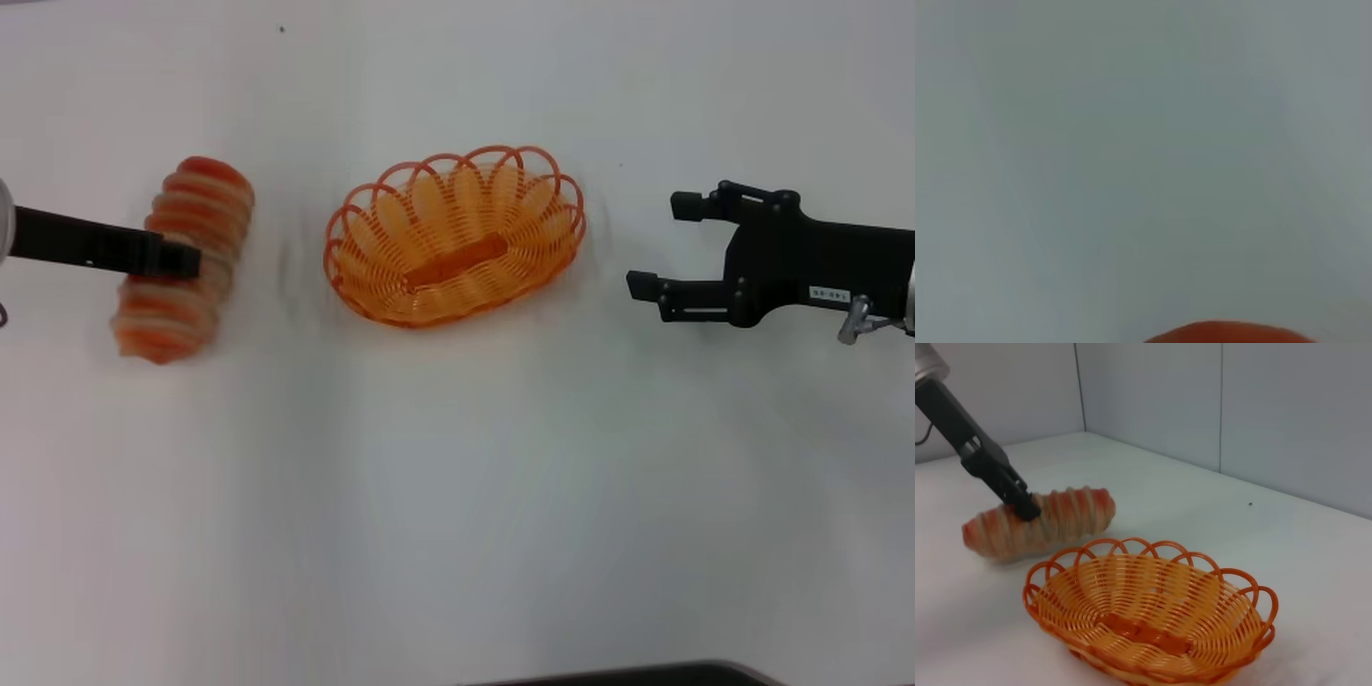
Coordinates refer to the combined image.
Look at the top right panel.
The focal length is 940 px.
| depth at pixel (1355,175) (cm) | 30.8 |
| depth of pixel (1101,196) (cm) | 27.1 |
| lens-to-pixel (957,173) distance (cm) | 25.9 |
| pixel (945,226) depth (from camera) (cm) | 24.9 |
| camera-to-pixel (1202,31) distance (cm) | 32.1 |
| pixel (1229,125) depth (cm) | 30.2 |
